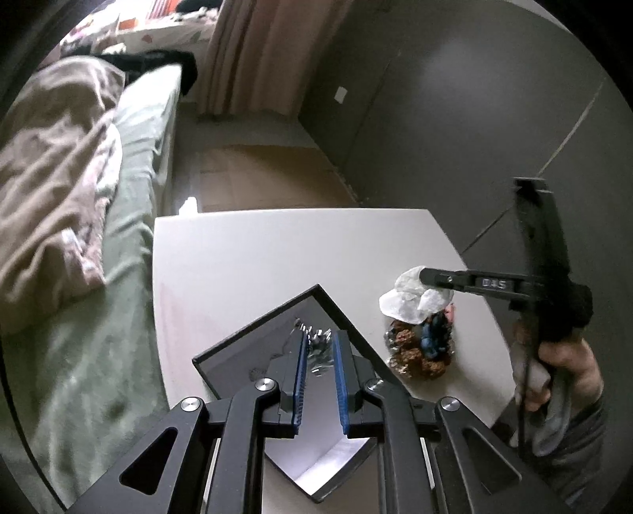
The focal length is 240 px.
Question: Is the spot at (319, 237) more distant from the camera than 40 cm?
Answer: No.

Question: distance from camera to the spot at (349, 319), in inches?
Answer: 9.5 in, roughly.

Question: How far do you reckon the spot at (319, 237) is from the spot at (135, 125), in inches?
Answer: That's roughly 17.5 in.

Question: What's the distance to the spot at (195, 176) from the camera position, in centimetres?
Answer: About 88.6 cm from the camera.

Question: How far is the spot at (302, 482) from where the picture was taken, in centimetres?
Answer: It's about 12.8 cm away.

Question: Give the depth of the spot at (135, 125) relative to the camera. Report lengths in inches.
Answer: Roughly 12.2 in from the viewpoint.

